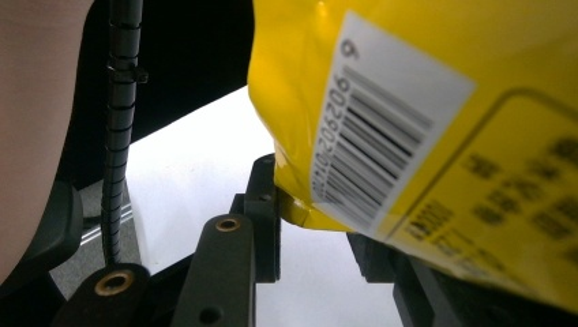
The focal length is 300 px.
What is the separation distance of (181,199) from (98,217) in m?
1.094

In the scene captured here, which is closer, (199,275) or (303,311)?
(199,275)

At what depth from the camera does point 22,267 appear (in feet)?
0.650

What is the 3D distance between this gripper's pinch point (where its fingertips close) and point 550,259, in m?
0.077

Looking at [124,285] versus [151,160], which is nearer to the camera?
[124,285]

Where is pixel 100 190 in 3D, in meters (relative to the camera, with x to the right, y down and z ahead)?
(-0.784, 0.112, 1.226)

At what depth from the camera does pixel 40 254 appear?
20.2 centimetres

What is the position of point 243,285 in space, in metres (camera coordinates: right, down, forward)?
(-0.008, 0.023, 0.055)

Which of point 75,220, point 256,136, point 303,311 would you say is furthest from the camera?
point 256,136

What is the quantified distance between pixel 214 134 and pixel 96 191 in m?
1.173

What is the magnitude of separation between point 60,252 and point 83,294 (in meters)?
0.205

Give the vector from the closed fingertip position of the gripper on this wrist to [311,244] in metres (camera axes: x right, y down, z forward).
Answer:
(0.009, 0.055, 0.113)

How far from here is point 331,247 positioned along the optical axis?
0.724 feet

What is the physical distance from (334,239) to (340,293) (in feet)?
0.130

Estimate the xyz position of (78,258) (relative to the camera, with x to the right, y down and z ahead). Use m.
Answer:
(-0.777, 0.352, 1.088)

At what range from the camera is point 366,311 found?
18.9 centimetres

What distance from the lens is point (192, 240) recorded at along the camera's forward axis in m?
0.252

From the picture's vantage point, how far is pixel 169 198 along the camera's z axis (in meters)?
0.287

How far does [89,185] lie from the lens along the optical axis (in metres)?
1.231

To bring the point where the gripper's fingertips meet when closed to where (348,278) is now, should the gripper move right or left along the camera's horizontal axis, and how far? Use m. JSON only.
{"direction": "right", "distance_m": 0.032}

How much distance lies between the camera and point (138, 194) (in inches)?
11.81

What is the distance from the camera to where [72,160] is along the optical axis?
1082 mm

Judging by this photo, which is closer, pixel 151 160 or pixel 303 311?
pixel 303 311

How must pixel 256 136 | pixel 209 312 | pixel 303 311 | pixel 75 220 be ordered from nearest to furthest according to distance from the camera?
pixel 209 312
pixel 303 311
pixel 75 220
pixel 256 136

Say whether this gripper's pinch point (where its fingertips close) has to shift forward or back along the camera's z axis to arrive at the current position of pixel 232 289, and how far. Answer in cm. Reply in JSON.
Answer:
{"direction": "back", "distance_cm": 5.9}

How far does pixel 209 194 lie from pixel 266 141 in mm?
78

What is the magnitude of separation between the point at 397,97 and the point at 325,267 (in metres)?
0.190
